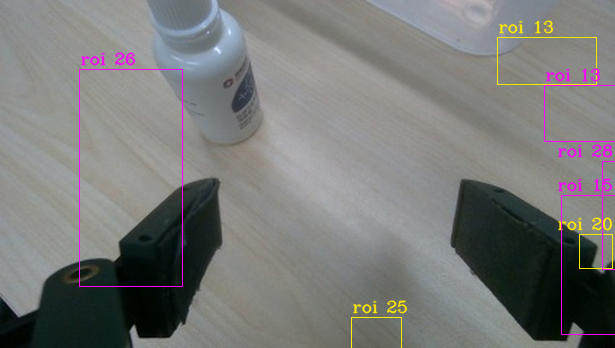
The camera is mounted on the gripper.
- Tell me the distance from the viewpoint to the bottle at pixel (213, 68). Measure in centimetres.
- 10.1 cm.
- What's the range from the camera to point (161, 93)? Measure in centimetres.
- 15.1 cm.
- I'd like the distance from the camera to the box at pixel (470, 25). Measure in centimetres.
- 16.3 cm.
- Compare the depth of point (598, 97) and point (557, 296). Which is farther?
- Point (598, 97).
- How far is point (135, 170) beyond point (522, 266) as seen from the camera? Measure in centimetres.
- 6.9 cm.
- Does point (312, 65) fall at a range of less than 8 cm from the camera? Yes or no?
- No.
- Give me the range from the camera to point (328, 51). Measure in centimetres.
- 15.8 cm.
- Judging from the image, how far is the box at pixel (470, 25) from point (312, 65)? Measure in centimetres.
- 8.7 cm.
